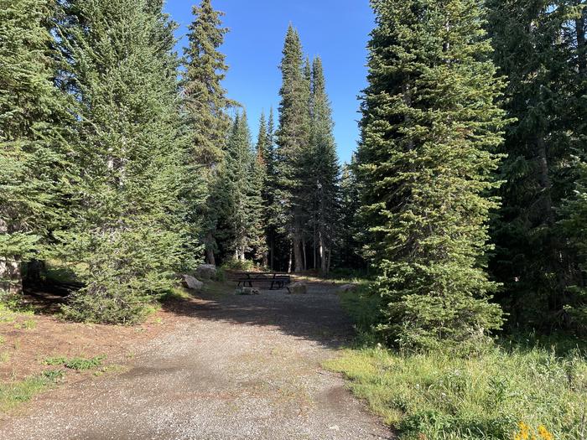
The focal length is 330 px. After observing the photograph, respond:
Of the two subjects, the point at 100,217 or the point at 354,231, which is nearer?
the point at 100,217

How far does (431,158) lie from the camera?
25.5 ft

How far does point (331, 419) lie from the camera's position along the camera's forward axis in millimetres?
4820

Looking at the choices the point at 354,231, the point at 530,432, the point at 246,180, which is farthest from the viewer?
the point at 246,180

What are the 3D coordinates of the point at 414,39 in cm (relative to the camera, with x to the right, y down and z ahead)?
(310, -461, 841)

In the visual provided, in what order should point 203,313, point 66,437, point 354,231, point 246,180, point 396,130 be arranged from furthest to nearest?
1. point 246,180
2. point 354,231
3. point 203,313
4. point 396,130
5. point 66,437

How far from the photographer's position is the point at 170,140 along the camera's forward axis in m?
12.0

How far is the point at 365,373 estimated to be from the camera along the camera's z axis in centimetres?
637

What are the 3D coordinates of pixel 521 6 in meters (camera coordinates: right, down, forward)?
(7.43, -6.97, 10.74)

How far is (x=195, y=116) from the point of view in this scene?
24.8 meters

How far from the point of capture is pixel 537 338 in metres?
8.81

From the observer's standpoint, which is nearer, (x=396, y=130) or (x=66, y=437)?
(x=66, y=437)

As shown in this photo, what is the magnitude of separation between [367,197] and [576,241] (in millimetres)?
5094

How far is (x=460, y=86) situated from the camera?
304 inches

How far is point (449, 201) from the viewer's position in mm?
7707

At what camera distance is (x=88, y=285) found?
9367 millimetres

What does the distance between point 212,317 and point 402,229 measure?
8126 millimetres

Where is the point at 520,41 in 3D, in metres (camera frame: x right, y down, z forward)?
(7.08, -5.57, 10.27)

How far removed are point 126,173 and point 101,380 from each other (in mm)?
6236

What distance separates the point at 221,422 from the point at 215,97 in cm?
2597

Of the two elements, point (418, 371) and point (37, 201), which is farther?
point (37, 201)

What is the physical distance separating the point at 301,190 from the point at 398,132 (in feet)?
86.1

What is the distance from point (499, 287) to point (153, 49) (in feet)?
46.2
